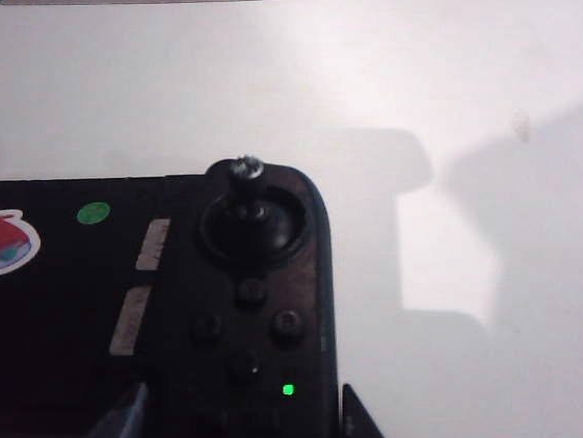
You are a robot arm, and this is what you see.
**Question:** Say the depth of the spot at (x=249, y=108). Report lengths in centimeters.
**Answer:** about 22.0 centimeters

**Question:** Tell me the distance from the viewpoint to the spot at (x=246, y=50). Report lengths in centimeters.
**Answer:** about 24.6 centimeters

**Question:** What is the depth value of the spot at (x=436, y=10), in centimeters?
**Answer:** about 26.1 centimeters

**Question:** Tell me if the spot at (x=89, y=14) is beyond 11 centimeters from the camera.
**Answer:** yep

